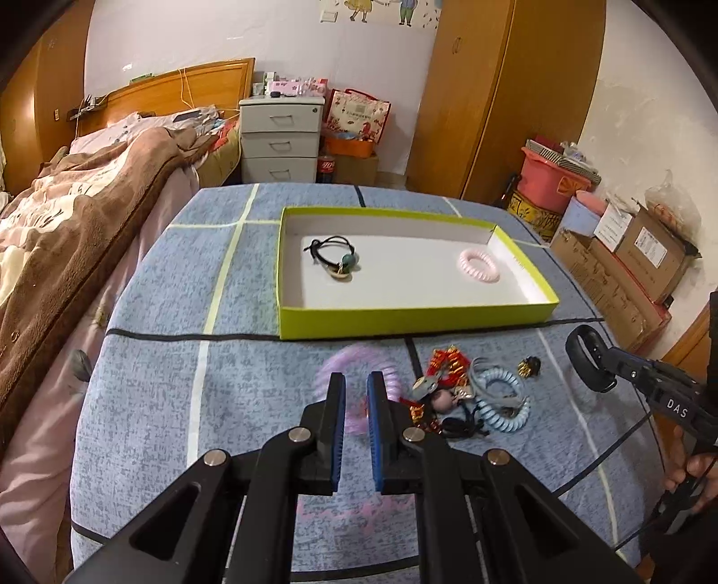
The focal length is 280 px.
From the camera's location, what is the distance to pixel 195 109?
1.020 metres

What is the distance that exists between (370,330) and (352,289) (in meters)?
0.054

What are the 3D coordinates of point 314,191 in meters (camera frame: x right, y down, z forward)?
(-0.059, -0.172, 0.376)

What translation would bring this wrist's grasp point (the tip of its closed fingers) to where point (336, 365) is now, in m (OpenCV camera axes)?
(-0.012, 0.004, 0.056)

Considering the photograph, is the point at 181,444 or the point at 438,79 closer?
the point at 181,444

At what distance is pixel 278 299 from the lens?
0.587ft

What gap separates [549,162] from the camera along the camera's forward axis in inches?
28.90

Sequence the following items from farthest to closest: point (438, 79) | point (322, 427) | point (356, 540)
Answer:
point (438, 79), point (356, 540), point (322, 427)

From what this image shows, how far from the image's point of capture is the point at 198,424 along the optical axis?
0.464ft

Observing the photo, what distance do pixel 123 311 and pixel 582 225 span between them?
4.042 feet

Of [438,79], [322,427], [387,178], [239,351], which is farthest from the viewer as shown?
[387,178]

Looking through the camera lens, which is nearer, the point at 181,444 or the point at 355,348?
the point at 181,444

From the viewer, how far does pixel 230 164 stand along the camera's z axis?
102.7 cm

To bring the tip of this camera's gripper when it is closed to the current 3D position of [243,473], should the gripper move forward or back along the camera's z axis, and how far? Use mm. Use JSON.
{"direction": "back", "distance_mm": 68}

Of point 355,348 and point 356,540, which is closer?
point 356,540

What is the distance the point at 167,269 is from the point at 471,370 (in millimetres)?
289

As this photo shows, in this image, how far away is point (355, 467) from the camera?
0.470ft

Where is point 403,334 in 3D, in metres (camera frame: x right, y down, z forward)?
(0.039, 0.020, 0.218)

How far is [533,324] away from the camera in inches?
9.92

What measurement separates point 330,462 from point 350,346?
134mm

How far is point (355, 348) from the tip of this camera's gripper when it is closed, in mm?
70

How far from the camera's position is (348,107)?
1250 millimetres

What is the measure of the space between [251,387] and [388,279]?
0.518 ft

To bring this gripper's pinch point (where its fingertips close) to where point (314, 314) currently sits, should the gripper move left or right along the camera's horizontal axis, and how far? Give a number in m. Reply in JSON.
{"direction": "left", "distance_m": 0.026}

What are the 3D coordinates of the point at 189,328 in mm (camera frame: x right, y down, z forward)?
(-129, 15, 188)

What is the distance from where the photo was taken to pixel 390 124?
147.4 cm

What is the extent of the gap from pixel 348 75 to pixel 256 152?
0.780 meters
